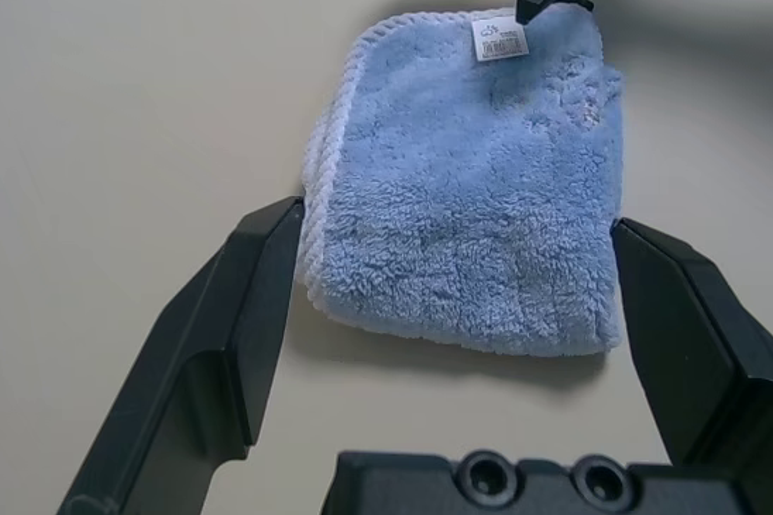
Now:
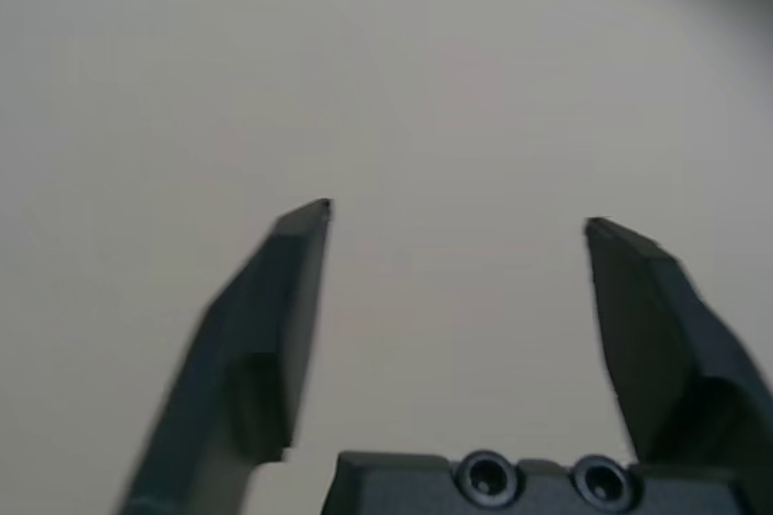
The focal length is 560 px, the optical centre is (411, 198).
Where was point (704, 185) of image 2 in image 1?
[672, 209]
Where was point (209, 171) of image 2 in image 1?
[151, 177]
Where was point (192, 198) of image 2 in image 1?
[131, 207]
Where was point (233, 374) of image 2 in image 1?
on the gripper
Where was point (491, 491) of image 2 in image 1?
on the gripper
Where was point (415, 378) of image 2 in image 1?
[362, 416]
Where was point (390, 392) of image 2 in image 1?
[335, 431]
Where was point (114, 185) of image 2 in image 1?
[47, 190]
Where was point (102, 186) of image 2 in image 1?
[33, 191]
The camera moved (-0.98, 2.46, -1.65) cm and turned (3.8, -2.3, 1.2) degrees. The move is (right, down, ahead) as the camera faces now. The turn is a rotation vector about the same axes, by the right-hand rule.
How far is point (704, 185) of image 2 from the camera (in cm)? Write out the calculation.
Same point in image 1: (672, 209)
Lens distortion: small
Corrected for the turn = (672, 209) rotated by (-3.8, 2.3, -1.2) degrees = (701, 241)
Disparity in y = 241 − 185 = 56 px
Pixels from centre = 241 − 198 = 43 px
Depth = (focal length × move down − pixels from centre × move ahead) ÷ disparity = (560 × 2.46 − 43 × (-1.65)) ÷ 56 = (1377.6 − (-70.95)) ÷ 56 = 1448.55 ÷ 56 = 25.9 cm
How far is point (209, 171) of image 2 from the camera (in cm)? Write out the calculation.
Same point in image 1: (151, 177)
Lens distortion: small
Corrected for the turn = (151, 177) rotated by (-3.8, 2.3, -1.2) degrees = (178, 219)
Disparity in y = 219 − 171 = 48 px
Pixels from centre = 219 − 198 = 21 px
Depth = (focal length × move down − pixels from centre × move ahead) ÷ disparity = (560 × 2.46 − 21 × (-1.65)) ÷ 48 = (1377.6 − (-34.65)) ÷ 48 = 1412.25 ÷ 48 = 29.4 cm
